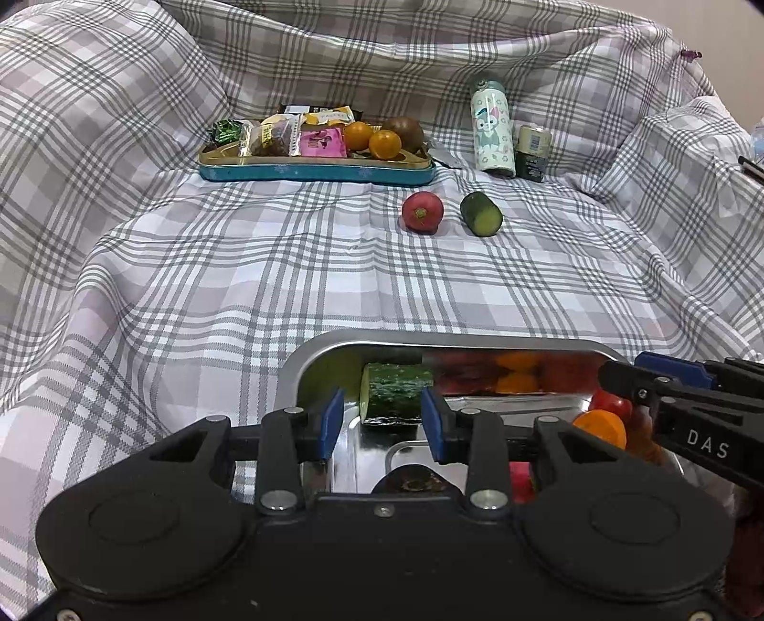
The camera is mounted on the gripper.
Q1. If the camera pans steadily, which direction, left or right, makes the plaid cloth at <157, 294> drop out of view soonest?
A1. right

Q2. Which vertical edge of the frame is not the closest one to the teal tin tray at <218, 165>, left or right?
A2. right

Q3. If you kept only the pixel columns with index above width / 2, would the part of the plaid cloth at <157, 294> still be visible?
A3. no

